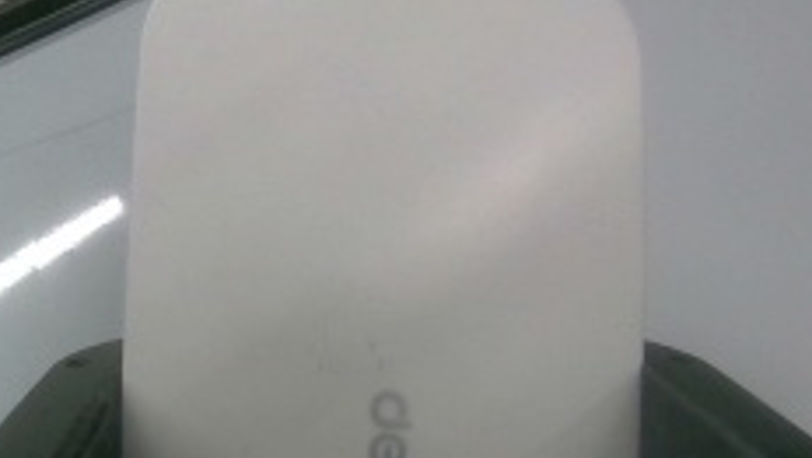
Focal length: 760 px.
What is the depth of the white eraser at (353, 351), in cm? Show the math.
Real size ~ 5.6 cm
Edges: (126, 347), (637, 357)
Size in pixels = sqrt((637 - 126)**2 + (357 - 347)**2) = 511 px
Depth = focal length * real size / size in pixels = 760 * 5.6 / 511 = 8.3 cm
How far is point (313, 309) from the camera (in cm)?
8.2
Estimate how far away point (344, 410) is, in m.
0.081
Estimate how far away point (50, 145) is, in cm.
14.4
